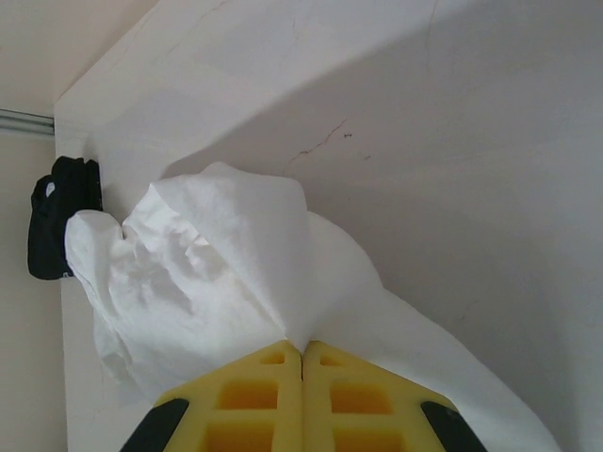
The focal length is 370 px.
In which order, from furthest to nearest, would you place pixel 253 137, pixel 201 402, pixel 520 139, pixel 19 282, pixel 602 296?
pixel 19 282, pixel 253 137, pixel 520 139, pixel 602 296, pixel 201 402

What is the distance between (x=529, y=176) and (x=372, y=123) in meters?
0.102

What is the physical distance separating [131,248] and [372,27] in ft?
1.156

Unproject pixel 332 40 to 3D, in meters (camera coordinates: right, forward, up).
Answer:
(0.024, 0.272, 0.137)

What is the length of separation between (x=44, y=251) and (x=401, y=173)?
0.647 metres

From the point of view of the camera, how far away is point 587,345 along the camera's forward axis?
0.573 feet

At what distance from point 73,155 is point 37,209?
0.374 feet

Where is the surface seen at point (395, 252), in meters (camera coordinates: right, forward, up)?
(0.062, 0.241, -0.017)

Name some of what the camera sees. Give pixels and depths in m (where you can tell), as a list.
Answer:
- black garment (57, 217): 0.563 m
- t-shirt (218, 255)

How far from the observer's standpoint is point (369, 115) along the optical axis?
0.252m

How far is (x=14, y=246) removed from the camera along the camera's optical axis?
29.03 inches

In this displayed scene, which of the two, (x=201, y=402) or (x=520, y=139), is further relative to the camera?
(x=520, y=139)

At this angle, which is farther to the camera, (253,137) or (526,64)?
(253,137)

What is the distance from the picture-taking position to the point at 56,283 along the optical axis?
0.779 meters

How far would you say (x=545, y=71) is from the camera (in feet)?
0.602

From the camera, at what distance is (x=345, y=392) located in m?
0.072

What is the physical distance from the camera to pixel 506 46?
19.5cm

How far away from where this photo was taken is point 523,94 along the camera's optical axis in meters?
0.190
